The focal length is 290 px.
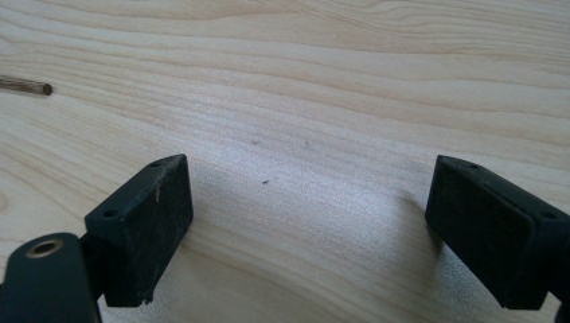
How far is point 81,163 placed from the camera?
0.110 metres

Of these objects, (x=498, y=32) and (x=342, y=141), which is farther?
(x=498, y=32)

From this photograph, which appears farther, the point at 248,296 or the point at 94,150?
the point at 94,150

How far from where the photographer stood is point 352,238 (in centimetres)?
9.7

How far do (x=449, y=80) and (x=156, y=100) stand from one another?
128 mm

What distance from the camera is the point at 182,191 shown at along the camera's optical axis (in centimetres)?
8.2

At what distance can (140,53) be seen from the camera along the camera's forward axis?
0.449 ft

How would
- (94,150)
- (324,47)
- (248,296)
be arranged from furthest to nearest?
(324,47) > (94,150) > (248,296)

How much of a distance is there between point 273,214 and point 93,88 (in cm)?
9.8

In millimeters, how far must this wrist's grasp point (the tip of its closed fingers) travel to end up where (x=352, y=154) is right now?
20

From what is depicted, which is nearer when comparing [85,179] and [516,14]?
[85,179]

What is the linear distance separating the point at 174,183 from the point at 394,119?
0.291 feet

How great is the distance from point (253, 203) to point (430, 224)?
0.061 metres

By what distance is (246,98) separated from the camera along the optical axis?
124 mm

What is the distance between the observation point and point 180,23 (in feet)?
0.479

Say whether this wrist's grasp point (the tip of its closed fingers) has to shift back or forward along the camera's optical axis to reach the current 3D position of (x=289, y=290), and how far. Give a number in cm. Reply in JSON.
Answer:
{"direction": "back", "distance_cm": 2.2}

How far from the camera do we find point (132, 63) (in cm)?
13.4

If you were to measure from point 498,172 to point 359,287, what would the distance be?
0.069m

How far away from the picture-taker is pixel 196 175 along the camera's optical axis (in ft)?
0.354

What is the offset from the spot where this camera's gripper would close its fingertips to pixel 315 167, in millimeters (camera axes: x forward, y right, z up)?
(-3, 3, 4)

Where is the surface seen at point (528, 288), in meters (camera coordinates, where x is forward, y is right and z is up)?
(0.060, 0.051, -0.026)

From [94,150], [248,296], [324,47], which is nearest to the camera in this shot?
[248,296]

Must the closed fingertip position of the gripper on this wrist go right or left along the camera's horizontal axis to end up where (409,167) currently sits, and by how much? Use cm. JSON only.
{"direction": "right", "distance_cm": 3.8}

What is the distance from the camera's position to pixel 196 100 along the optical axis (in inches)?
4.88

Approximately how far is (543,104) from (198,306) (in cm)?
15.6

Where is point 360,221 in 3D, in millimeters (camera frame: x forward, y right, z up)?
(100, 26, -21)

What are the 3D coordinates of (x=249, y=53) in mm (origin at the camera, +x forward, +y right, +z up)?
(136, -16, 50)
